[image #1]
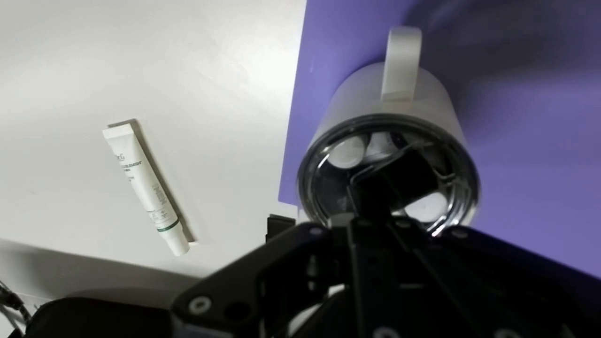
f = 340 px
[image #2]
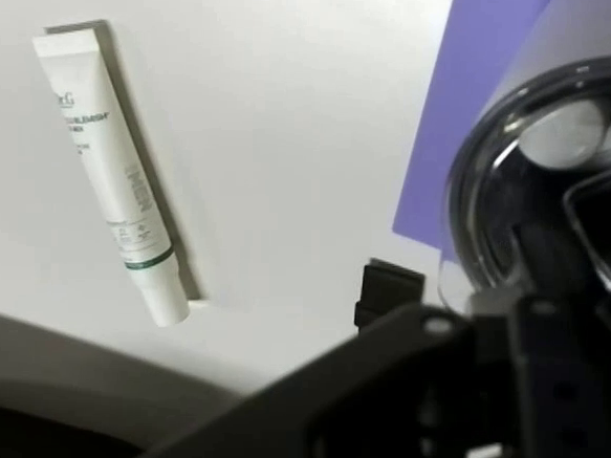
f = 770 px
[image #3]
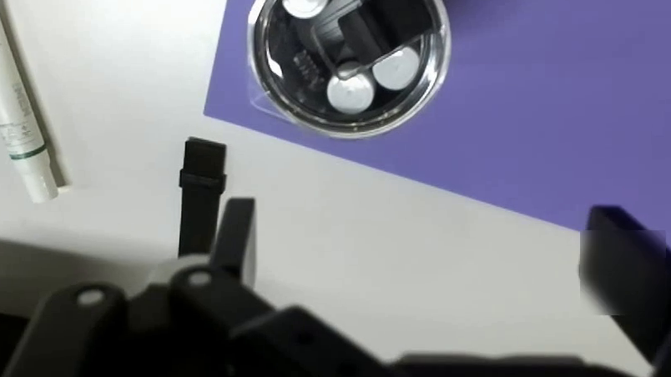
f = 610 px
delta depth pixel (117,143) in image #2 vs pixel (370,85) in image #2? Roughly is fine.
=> 58 mm.
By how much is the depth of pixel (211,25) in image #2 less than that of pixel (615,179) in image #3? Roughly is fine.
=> 81 mm.
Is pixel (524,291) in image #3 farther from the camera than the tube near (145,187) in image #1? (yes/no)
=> Yes.
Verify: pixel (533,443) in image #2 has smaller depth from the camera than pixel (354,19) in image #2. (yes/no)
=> Yes.
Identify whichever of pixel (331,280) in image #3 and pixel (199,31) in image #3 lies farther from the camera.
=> Pixel (331,280) in image #3.
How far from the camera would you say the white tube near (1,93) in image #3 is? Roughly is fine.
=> 373 mm.
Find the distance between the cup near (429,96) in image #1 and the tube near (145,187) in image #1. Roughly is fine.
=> 264 mm.
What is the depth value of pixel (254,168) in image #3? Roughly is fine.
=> 405 mm.
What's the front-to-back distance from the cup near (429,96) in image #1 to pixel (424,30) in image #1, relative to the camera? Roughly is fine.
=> 40 mm.
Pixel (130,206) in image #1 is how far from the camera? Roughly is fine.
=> 368 mm.
